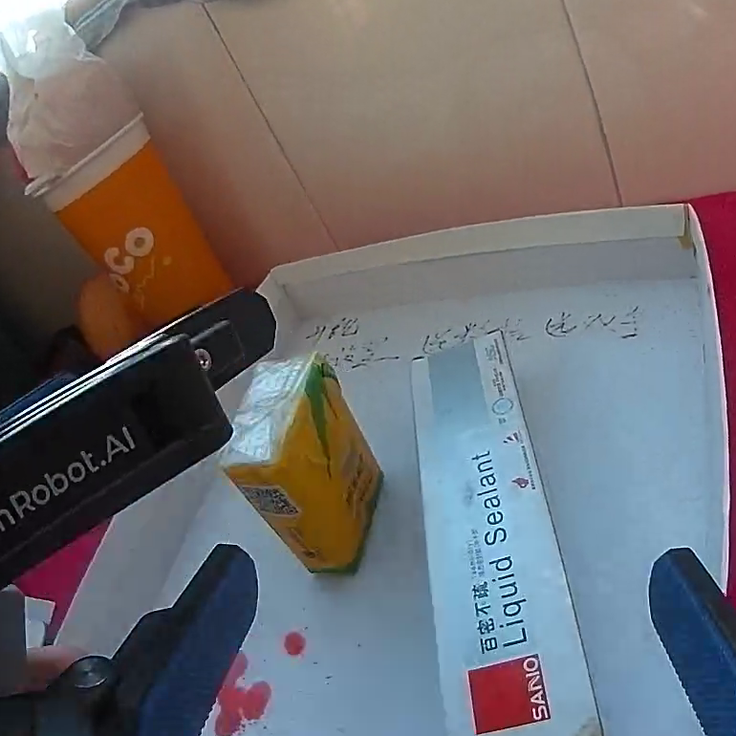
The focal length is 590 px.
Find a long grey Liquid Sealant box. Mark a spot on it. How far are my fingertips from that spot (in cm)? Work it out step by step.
Where the fingertips would meet: pixel (456, 569), depth ~ 12.9 cm
Long grey Liquid Sealant box: pixel (519, 703), depth ~ 14.6 cm
Forward = object depth - fingertip depth = 14.6 - 12.9 = 1.7 cm
Right of the fingertips ~ 1.7 cm
Down from the fingertips ~ 4.4 cm
Distance = sqrt(forward**2 + right**2 + down**2) = sqrt(1.7**2 + 1.7**2 + 4.4**2) = 5.0 cm
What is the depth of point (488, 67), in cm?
29.0
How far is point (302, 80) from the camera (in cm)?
31.1
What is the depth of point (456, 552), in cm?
18.5
